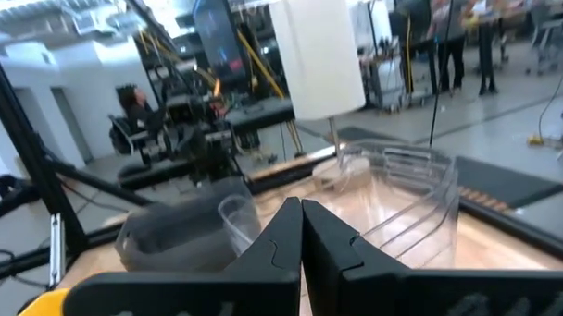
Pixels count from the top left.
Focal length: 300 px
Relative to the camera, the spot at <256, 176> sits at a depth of 0.84 meters.
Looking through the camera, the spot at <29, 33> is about 4.12 meters away.
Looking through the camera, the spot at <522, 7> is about 3.92 meters away.
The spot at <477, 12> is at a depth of 4.12 meters.
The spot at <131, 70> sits 4.70 meters from the camera.
